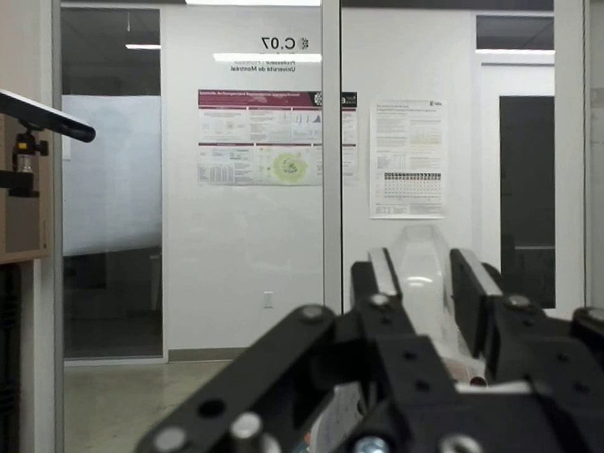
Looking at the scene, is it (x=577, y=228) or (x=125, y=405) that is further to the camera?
(x=125, y=405)

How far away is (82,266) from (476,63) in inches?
113.91

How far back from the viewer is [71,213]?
3166 mm

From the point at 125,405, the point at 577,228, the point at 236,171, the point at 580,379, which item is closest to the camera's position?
the point at 580,379

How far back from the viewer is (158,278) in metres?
3.204

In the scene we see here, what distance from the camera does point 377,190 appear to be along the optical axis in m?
2.944

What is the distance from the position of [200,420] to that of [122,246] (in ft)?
10.879

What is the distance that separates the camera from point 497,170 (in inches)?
112.51

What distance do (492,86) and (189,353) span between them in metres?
2.663

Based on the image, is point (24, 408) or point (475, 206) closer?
point (24, 408)

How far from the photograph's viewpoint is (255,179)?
3.116 m

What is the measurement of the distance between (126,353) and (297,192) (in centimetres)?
162.2

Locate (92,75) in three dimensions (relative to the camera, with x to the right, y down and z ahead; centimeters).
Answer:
(-134.6, -97.5, 309.1)

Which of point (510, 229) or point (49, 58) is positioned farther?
point (510, 229)

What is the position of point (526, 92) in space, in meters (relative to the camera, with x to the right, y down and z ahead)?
(1.404, -0.839, 2.793)

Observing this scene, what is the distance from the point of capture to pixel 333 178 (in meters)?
2.741

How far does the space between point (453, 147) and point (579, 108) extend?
1.151 meters

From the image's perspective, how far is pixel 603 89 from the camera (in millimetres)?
1584

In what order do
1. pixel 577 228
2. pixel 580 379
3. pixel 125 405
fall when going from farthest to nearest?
pixel 125 405 → pixel 577 228 → pixel 580 379

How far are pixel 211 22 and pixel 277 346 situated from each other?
10.664ft

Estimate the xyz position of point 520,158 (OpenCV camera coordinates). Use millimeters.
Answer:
(1382, -433, 2839)

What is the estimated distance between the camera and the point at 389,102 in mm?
2875

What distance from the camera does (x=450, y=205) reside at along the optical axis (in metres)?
2.919
